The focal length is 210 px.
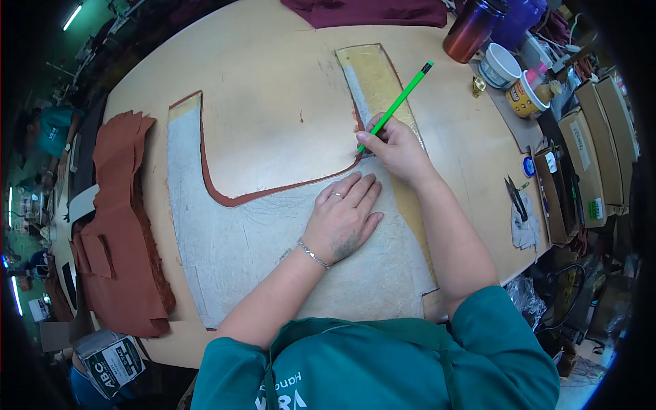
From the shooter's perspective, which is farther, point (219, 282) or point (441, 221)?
point (219, 282)

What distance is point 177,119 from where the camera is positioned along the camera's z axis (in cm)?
32.6

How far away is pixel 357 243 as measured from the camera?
0.908 ft

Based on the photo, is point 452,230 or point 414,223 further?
point 414,223

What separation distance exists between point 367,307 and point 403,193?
0.614ft

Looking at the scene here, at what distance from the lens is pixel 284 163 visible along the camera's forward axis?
31.9 cm

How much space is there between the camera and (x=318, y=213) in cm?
28.4

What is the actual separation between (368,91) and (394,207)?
20.1 centimetres

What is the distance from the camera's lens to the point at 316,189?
312 mm

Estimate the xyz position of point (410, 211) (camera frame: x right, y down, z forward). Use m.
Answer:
(0.130, 0.003, 0.303)

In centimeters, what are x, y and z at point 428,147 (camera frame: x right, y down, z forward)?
(17.0, -10.3, 30.9)

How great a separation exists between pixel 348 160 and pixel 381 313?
24.8cm

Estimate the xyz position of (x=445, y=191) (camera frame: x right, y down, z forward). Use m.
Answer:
(0.147, -0.022, 0.229)

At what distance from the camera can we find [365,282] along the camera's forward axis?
0.305m

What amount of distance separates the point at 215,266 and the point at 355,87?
0.388 metres

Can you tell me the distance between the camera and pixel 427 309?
0.296 meters

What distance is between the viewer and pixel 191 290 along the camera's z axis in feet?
1.034

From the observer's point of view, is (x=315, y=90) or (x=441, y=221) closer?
(x=441, y=221)

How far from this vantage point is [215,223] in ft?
1.044

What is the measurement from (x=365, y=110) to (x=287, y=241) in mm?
243

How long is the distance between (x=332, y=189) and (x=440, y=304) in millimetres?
268
